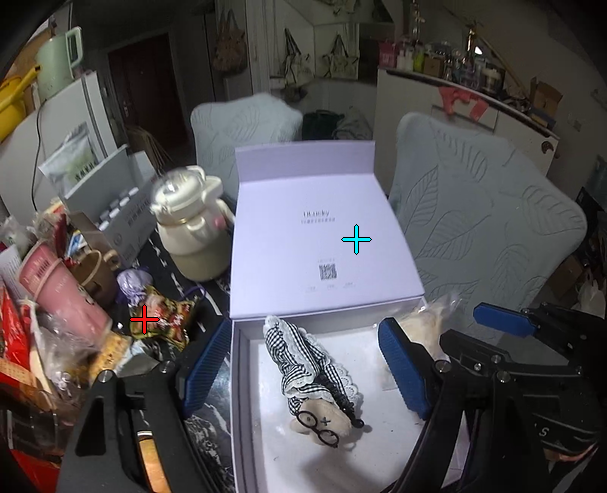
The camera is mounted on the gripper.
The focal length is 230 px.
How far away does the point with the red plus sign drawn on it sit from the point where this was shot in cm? 25.2 centimetres
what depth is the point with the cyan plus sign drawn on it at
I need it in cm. 28.9 centimetres
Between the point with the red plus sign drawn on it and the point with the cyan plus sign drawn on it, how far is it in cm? 30.2 centimetres
